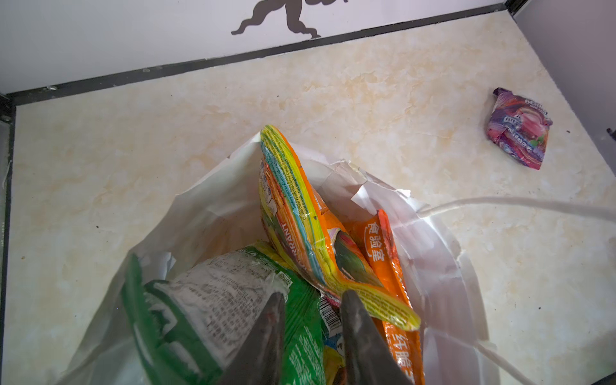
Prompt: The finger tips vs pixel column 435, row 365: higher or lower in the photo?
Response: Higher

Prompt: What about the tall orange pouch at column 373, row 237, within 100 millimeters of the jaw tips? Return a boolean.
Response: True

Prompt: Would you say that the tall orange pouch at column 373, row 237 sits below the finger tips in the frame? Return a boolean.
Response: False

